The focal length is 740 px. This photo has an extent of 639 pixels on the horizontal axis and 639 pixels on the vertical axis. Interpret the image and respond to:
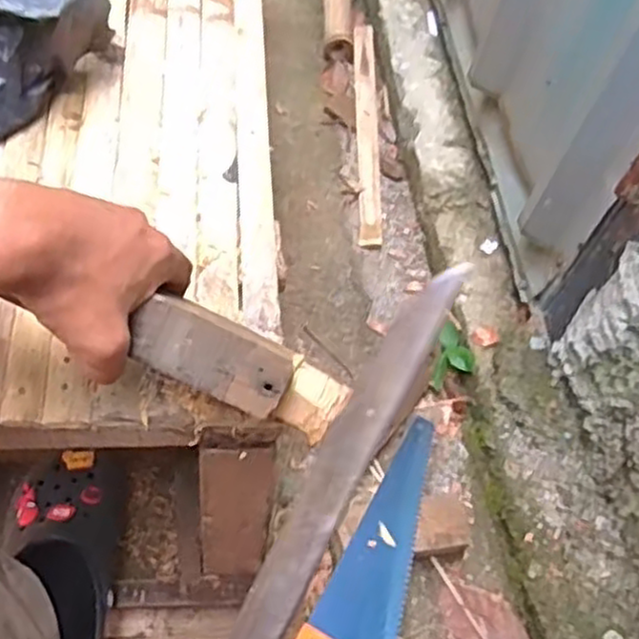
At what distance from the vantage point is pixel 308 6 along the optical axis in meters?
1.368

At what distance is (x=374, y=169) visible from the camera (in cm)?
119.1

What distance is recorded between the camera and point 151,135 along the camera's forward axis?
571 millimetres

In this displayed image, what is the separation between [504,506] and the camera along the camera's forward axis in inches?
34.50

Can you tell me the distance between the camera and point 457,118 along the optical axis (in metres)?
1.180

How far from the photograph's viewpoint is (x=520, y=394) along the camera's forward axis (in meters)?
0.917

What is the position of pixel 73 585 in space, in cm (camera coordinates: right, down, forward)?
(-22.2, 23.9, 63.1)

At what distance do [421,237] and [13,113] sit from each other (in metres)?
0.706

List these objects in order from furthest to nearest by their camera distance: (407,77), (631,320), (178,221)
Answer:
1. (407,77)
2. (631,320)
3. (178,221)

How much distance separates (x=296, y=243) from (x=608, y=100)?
47.1 centimetres

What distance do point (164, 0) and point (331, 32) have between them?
0.721 meters

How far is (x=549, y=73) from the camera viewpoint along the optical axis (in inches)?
35.62

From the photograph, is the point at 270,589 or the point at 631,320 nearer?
the point at 270,589

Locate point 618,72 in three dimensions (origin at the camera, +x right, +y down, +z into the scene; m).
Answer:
(0.272, -0.224, 0.728)

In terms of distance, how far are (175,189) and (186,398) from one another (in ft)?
0.570

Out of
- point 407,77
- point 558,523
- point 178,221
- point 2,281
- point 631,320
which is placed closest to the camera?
point 2,281

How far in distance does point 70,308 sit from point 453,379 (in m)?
0.705

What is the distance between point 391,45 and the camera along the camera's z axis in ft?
4.158

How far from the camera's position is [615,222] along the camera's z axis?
0.803 m

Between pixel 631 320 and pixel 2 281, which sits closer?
pixel 2 281

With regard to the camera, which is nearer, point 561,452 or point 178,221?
point 178,221

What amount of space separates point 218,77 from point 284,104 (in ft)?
2.014

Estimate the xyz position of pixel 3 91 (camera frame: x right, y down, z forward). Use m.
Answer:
(-0.231, -0.163, 0.533)
